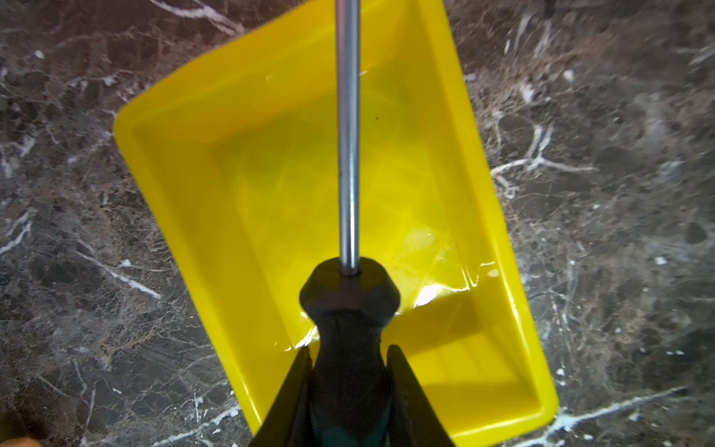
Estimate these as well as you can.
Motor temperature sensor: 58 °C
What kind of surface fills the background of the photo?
Dark marble-look stone with pale veins
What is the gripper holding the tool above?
A yellow bin
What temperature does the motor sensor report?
58 °C
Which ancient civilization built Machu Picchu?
The Inca
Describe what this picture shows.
A gripper holds a screwdriver with a dark handle and a metal shaft over an empty yellow bin on a brown-grey marbled surface.
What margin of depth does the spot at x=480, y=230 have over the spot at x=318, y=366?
approximately 6.4 cm
